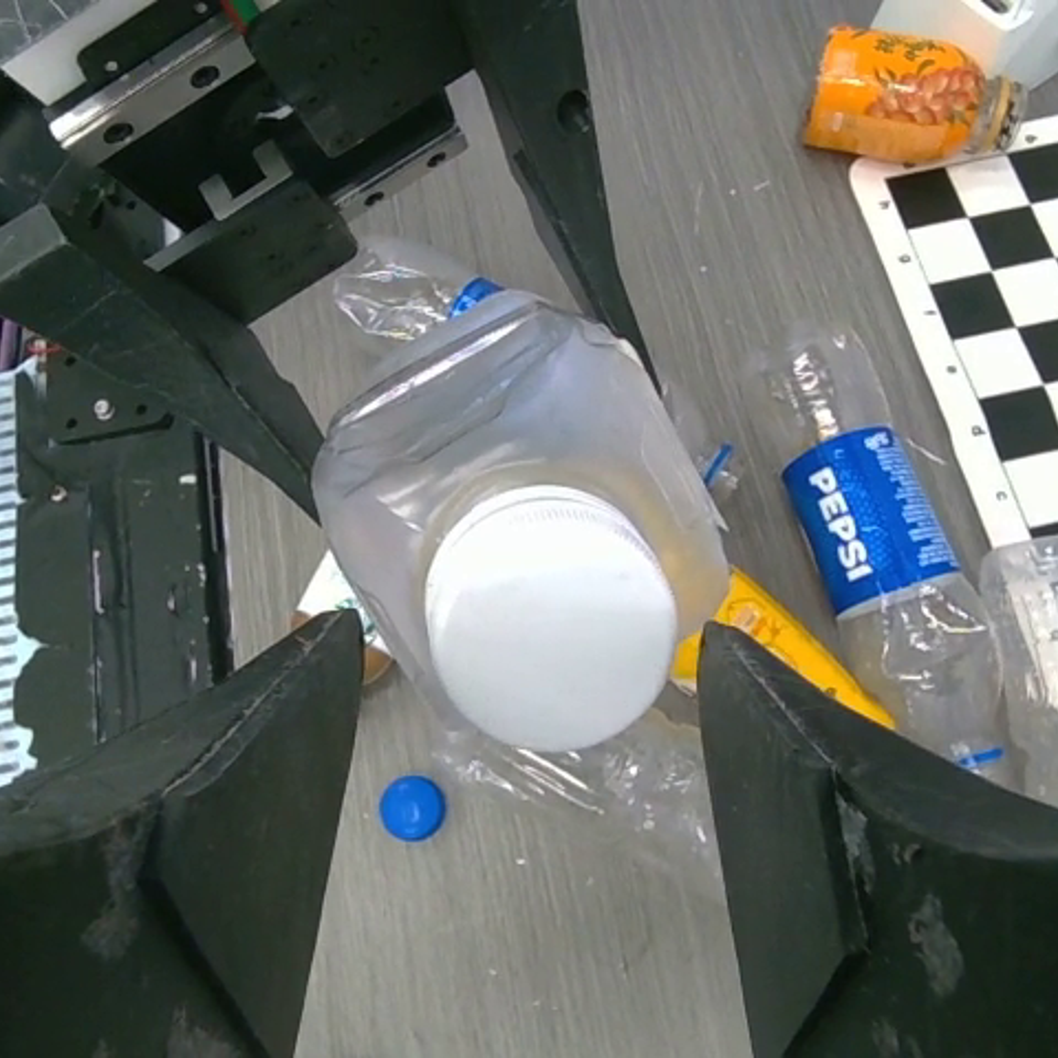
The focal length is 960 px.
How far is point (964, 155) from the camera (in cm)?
53.6
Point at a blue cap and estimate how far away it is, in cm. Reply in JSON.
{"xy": [411, 799], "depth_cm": 44.6}
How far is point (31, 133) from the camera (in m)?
0.434
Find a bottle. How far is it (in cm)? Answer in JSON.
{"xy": [911, 618], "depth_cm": 42.1}
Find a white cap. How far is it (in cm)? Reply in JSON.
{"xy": [547, 583], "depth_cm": 14.9}
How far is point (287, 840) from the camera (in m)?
0.109
